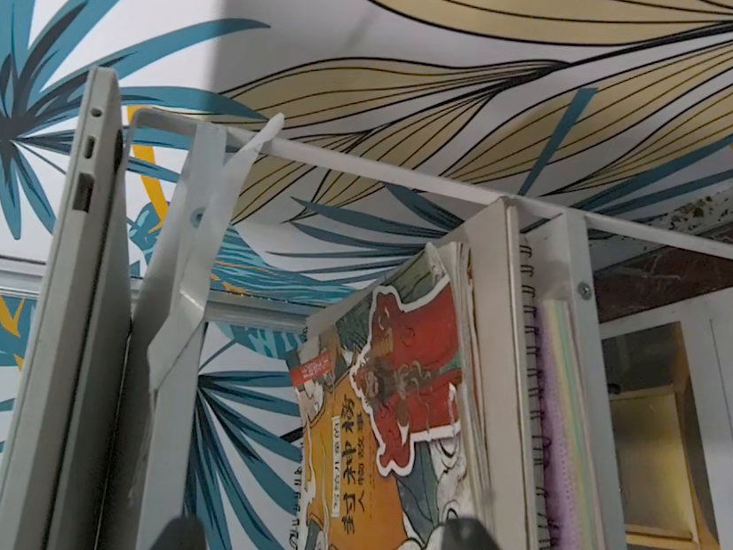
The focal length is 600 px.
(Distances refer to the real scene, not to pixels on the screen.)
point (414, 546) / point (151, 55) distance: 27.2 cm.
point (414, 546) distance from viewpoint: 30.0 cm.
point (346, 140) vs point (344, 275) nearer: Point (346, 140).
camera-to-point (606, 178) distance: 42.4 cm.
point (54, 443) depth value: 17.1 cm.
